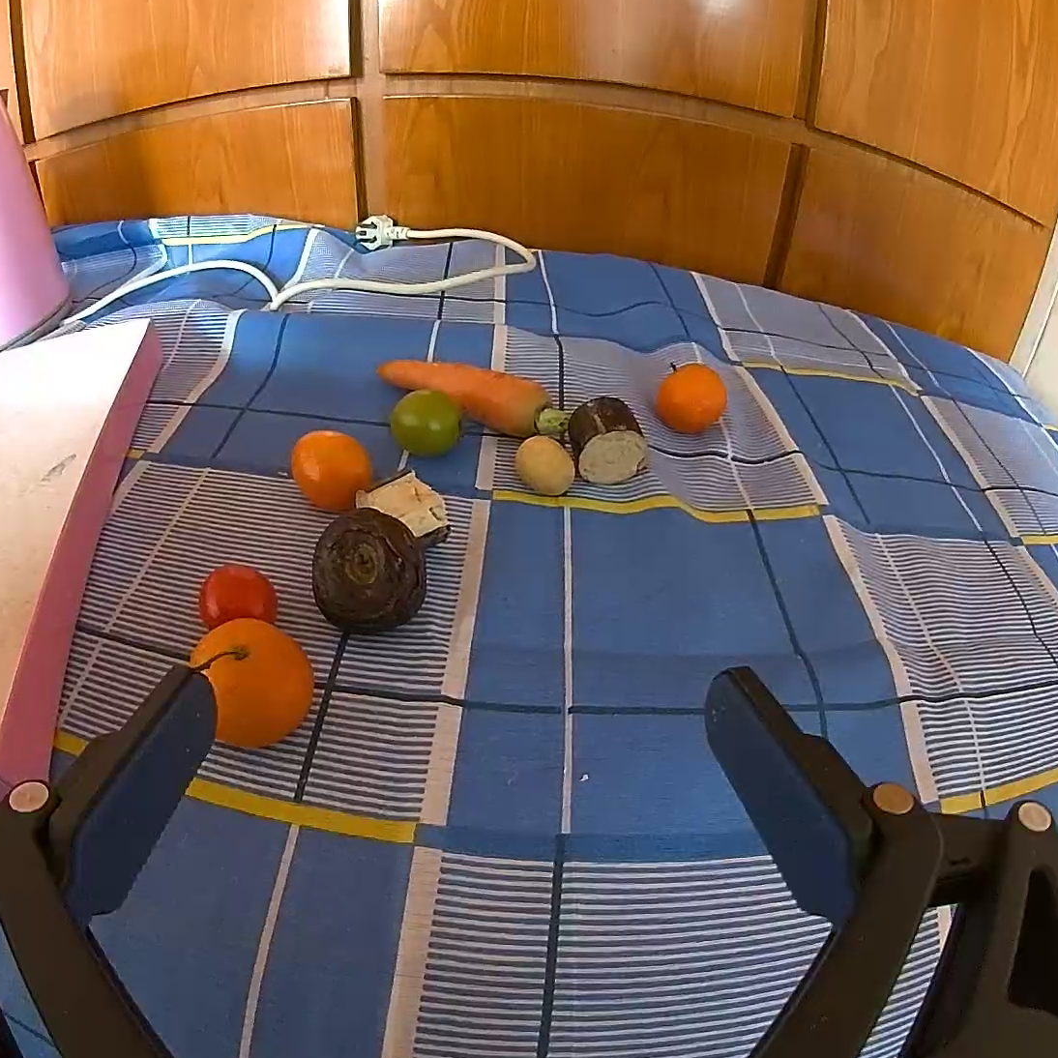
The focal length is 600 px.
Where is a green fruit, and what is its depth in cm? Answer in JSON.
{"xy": [426, 418], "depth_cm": 28.0}
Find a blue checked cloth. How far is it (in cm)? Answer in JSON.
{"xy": [496, 859], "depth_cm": 14.6}
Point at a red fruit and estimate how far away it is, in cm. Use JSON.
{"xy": [232, 593], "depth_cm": 19.5}
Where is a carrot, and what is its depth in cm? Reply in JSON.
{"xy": [512, 405], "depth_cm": 29.2}
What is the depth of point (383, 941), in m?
0.13
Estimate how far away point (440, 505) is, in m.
0.23
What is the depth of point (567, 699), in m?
0.19
